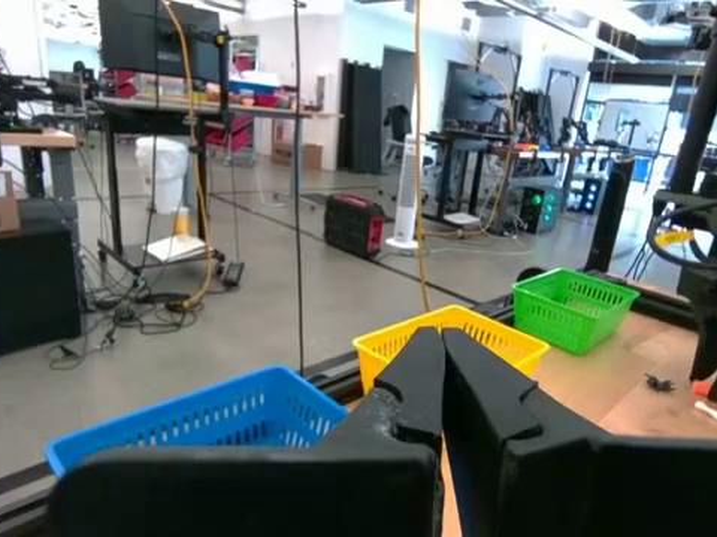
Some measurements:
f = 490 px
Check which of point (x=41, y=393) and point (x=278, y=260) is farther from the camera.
point (x=278, y=260)
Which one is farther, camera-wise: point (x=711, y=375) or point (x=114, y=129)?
point (x=114, y=129)
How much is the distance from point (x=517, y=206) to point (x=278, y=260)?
6.9 feet
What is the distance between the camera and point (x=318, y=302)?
8.7 feet
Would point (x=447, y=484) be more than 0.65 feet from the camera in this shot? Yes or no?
yes
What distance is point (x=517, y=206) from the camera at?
13.4 feet
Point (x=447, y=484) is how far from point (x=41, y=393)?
6.0 feet
